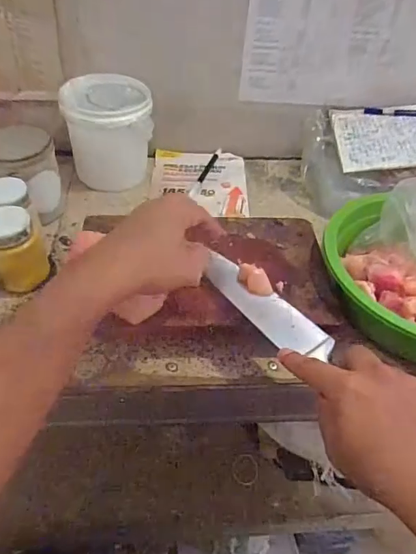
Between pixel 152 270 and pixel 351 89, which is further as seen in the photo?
pixel 351 89

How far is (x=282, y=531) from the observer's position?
3.140 ft

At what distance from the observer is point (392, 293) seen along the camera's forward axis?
1.432 ft

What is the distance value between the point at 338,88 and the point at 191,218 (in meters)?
0.421

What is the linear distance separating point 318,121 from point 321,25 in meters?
0.130

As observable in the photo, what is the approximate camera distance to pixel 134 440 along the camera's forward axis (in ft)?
2.985

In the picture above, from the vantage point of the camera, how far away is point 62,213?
0.595m

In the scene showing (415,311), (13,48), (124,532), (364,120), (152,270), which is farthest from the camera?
(124,532)

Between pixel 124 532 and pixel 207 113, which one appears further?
pixel 124 532

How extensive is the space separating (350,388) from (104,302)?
18.8 centimetres

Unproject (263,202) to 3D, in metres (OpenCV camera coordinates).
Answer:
(0.082, -0.111, 0.653)

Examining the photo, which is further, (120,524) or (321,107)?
(120,524)

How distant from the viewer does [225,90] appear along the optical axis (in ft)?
2.308

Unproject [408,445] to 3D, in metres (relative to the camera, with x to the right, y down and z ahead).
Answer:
(0.121, 0.102, 0.264)

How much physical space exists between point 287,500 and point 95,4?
1002 millimetres

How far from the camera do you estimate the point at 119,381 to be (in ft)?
1.413

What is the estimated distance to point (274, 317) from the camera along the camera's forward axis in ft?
1.346

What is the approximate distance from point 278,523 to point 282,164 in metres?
0.761

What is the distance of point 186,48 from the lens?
676 mm

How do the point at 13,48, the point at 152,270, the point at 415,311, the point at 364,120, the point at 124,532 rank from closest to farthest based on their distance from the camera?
the point at 152,270
the point at 415,311
the point at 13,48
the point at 364,120
the point at 124,532

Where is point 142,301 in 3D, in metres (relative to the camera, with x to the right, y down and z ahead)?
(-0.063, 0.023, 0.420)

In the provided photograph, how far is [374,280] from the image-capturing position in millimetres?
445

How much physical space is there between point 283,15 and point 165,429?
0.794 metres
